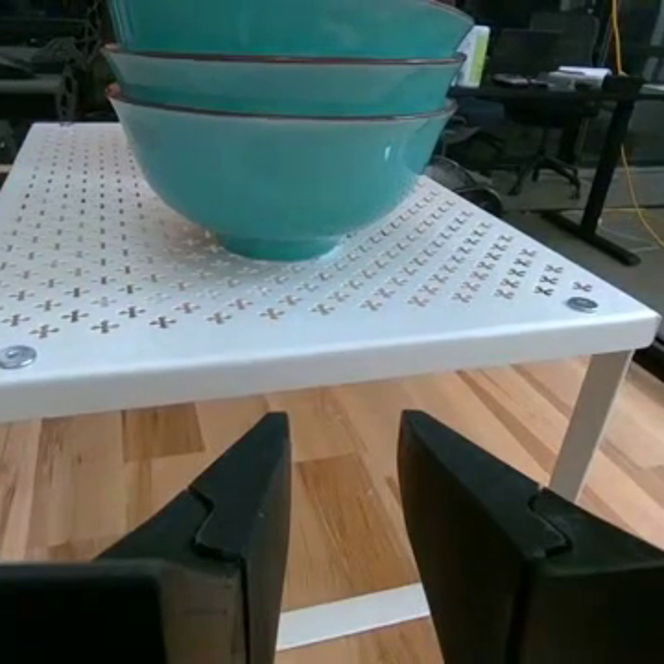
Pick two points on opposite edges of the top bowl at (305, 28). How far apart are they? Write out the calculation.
True size ≈ 10.4 cm
Opposite edges: (115, 29), (467, 29)
Apparent size = 467 - 115 = 352 px
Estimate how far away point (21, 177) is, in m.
0.298
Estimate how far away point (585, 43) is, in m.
2.936
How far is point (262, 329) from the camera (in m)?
0.172
